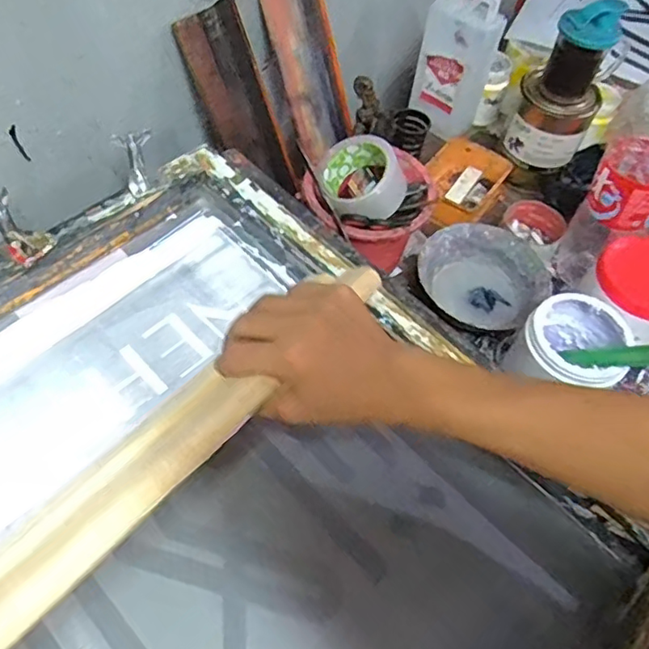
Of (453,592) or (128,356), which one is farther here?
(128,356)

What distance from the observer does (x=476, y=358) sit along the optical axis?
55.1cm

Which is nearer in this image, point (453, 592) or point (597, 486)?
point (597, 486)

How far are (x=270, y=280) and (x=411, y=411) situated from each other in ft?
0.75

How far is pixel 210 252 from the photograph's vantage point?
576mm

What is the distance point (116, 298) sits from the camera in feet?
1.76

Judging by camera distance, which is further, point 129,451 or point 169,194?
point 169,194

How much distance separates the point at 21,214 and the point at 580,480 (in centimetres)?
60.4

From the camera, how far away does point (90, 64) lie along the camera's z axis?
23.20 inches

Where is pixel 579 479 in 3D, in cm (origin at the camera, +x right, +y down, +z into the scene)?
(15.7, 9.5, 37.0)

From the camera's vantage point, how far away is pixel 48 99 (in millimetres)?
575

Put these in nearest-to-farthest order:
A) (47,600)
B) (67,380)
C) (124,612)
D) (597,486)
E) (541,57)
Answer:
(47,600), (597,486), (124,612), (67,380), (541,57)

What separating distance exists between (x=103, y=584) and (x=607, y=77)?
0.89 metres

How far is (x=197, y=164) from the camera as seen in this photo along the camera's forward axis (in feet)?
1.90

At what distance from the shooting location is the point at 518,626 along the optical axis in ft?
1.35

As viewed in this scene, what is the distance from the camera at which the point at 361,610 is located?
0.42 meters

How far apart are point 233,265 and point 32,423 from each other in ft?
0.72

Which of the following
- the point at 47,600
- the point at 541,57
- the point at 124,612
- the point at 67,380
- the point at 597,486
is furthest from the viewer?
the point at 541,57

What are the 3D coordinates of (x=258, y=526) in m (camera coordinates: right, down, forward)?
(-0.049, 0.149, 0.446)

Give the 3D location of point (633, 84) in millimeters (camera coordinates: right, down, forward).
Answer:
(441, -343, 837)

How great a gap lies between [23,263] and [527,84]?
0.68 meters

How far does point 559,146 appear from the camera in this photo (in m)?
0.81

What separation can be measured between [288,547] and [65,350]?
25.1cm
